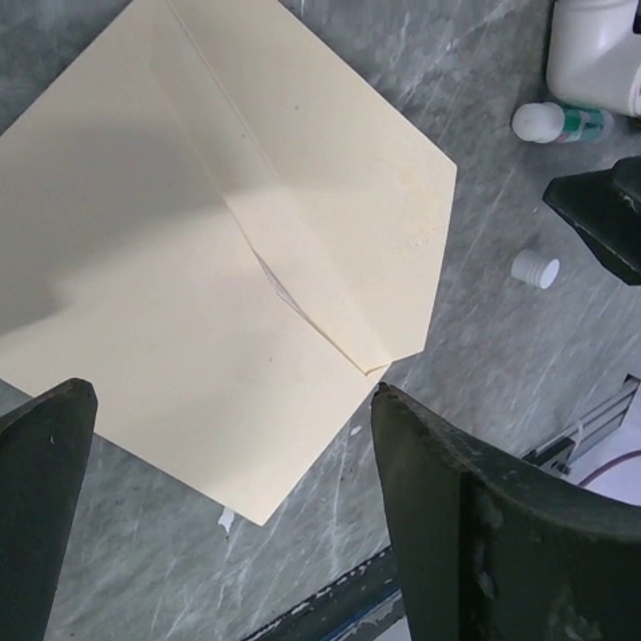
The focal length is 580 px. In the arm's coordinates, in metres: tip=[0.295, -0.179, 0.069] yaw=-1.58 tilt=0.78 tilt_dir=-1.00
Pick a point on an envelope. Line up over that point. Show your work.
Envelope: at (179, 247)
Spot straight below the gripper: (122, 311)
Error right in the picture ~ 0.022 m
Error up in the picture ~ 0.017 m
Picture right, in the arm's axes = (cos(yaw), sin(yaw)) = (cos(-1.58), sin(-1.58)) = (-0.009, -1.000)
Picture up, in the arm's axes = (-sin(yaw), cos(yaw)) = (1.000, -0.009)
Move = error right * picture right + error up * picture up = 0.022 * (-0.009, -1.000) + 0.017 * (1.000, -0.009) = (0.017, -0.022) m
New position = tip + move = (0.295, -0.179) + (0.017, -0.022) = (0.312, -0.201) m
Distance to move = sqrt(0.017**2 + (-0.022)**2) = 0.028 m
Lined up already (within 0.02 m)? 0.028 >= 0.02, so no
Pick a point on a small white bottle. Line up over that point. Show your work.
Small white bottle: at (545, 120)
Spot straight below the gripper: (122, 311)
Error right in the picture ~ 0.221 m
Error up in the picture ~ 0.042 m
Picture right, in the arm's axes = (cos(yaw), sin(yaw)) = (cos(-1.58), sin(-1.58)) = (-0.009, -1.000)
Picture up, in the arm's axes = (-sin(yaw), cos(yaw)) = (1.000, -0.009)
Move = error right * picture right + error up * picture up = 0.221 * (-0.009, -1.000) + 0.042 * (1.000, -0.009) = (0.040, -0.221) m
New position = tip + move = (0.295, -0.179) + (0.040, -0.221) = (0.335, -0.400) m
Distance to move = sqrt(0.040**2 + (-0.221)**2) = 0.225 m
Lined up already (within 0.02 m)? 0.225 >= 0.02, so no
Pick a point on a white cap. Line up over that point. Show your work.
White cap: at (533, 267)
Spot straight below the gripper: (122, 311)
Error right in the picture ~ 0.262 m
Error up in the picture ~ -0.048 m (as if seen from straight overhead; perspective puts the point's pixel above the landing spot)
Picture right, in the arm's axes = (cos(yaw), sin(yaw)) = (cos(-1.58), sin(-1.58)) = (-0.009, -1.000)
Picture up, in the arm's axes = (-sin(yaw), cos(yaw)) = (1.000, -0.009)
Move = error right * picture right + error up * picture up = 0.262 * (-0.009, -1.000) + (-0.048) * (1.000, -0.009) = (-0.050, -0.262) m
New position = tip + move = (0.295, -0.179) + (-0.050, -0.262) = (0.245, -0.441) m
Distance to move = sqrt((-0.050)**2 + (-0.262)**2) = 0.267 m
Lined up already (within 0.02 m)? 0.267 >= 0.02, so no
